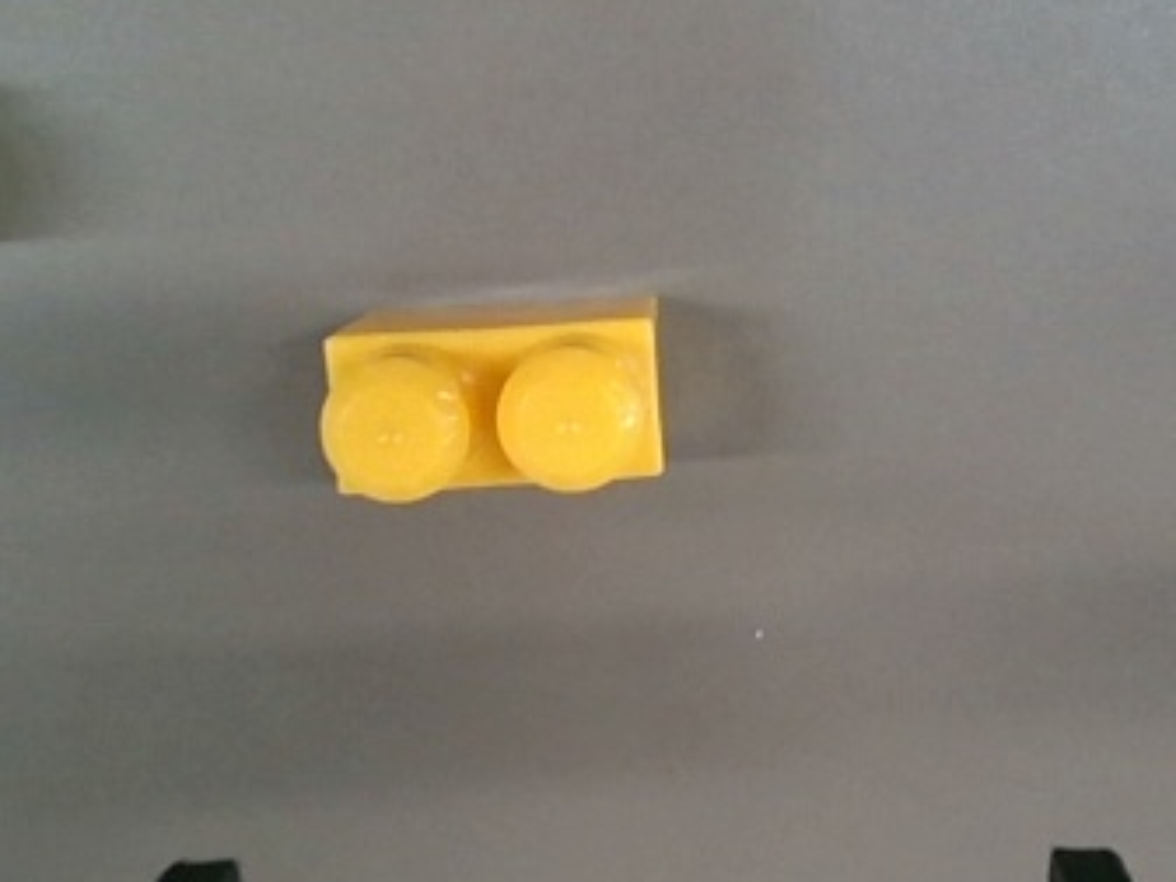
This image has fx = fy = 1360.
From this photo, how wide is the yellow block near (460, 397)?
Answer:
Around 3.4 cm
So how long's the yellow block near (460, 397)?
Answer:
Around 6.0 cm
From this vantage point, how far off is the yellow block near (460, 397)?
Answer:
Around 24.4 cm
